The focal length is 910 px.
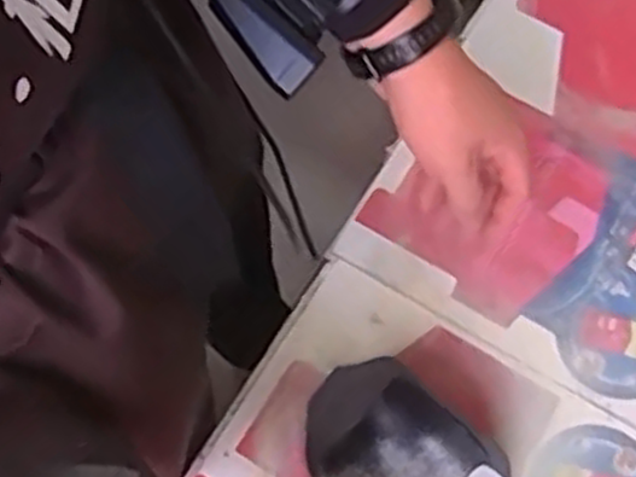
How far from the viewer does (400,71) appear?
1.673 feet

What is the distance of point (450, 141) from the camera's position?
51.3 centimetres

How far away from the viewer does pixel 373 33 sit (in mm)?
511

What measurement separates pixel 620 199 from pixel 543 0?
18.9 centimetres

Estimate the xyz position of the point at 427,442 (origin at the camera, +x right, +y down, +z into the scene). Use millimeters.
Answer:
(77, 141, 615)

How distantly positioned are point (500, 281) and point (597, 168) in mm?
122

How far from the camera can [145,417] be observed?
52.6cm

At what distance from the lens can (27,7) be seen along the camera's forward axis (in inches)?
12.28

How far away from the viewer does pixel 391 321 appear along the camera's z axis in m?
0.670

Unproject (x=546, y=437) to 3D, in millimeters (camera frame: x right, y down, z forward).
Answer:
(163, 142, 630)

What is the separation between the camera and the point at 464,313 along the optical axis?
668 mm

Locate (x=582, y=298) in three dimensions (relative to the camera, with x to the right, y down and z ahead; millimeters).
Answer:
(199, 46, 670)

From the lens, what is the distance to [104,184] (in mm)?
423

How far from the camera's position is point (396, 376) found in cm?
62.5
